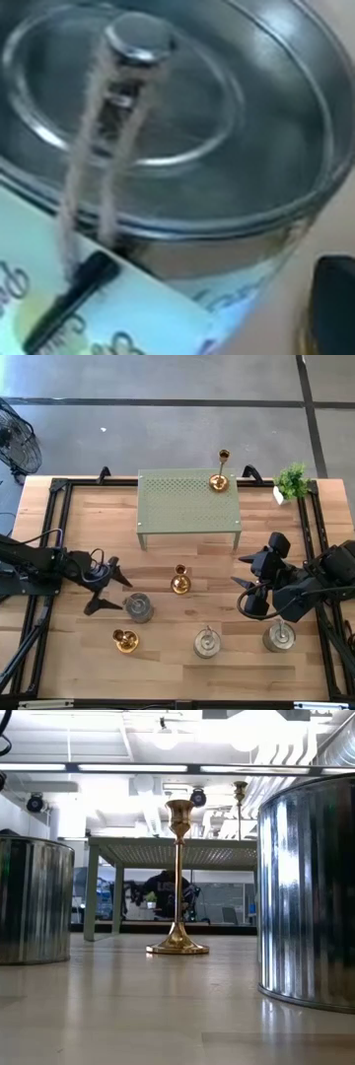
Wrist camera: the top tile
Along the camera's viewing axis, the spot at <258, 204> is 11.6 centimetres out.
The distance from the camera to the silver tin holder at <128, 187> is 11.0 centimetres.
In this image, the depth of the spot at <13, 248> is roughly 11.1 centimetres.
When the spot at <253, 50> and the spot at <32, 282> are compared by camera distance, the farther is the spot at <253, 50>.
